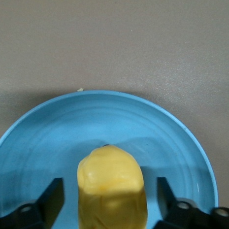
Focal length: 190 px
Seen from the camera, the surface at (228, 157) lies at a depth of 17 cm.
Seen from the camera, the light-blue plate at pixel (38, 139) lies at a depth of 17 cm.
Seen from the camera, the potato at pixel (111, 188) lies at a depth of 12 cm.
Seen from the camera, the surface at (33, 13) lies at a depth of 17 cm.
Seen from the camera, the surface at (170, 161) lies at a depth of 16 cm.
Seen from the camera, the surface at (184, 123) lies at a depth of 17 cm.
